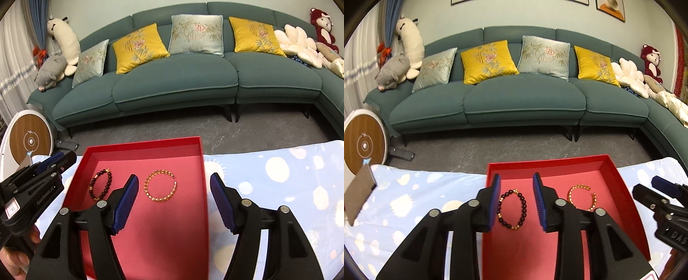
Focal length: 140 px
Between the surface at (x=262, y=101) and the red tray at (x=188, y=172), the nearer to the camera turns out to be the red tray at (x=188, y=172).
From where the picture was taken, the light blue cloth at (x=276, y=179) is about 0.184 meters away.
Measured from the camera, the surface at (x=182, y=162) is 0.257 meters away.
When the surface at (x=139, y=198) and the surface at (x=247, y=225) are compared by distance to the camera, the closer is the surface at (x=247, y=225).
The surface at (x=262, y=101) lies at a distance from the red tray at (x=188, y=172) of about 0.721 meters.
